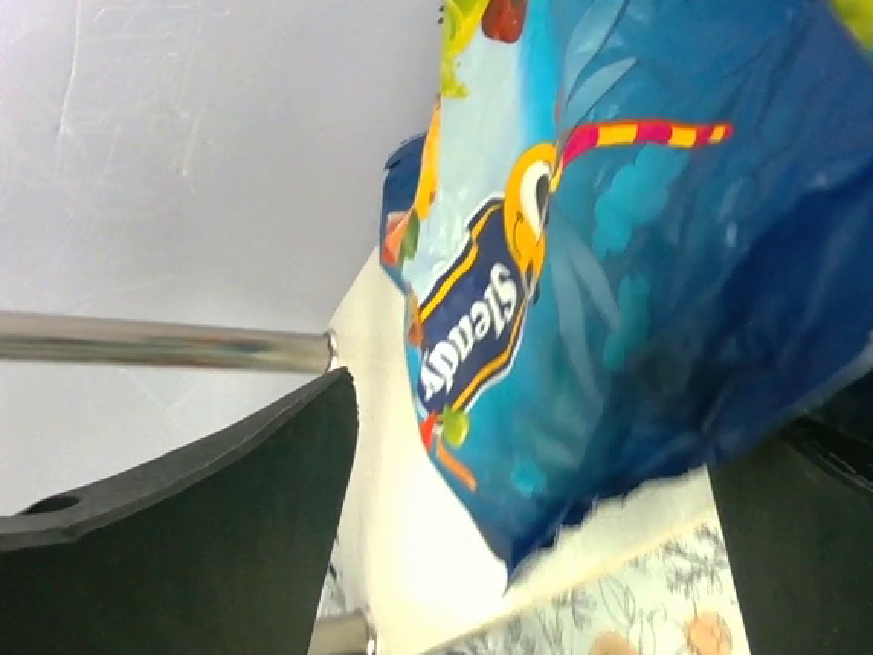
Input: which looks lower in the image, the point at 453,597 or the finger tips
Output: the point at 453,597
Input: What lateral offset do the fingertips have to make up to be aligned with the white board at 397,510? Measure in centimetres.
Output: left: 6.1 cm
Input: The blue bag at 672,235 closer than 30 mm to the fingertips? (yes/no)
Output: no
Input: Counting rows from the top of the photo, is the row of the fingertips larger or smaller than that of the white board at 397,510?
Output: smaller
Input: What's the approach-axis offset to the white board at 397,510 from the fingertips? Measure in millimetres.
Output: 42 mm
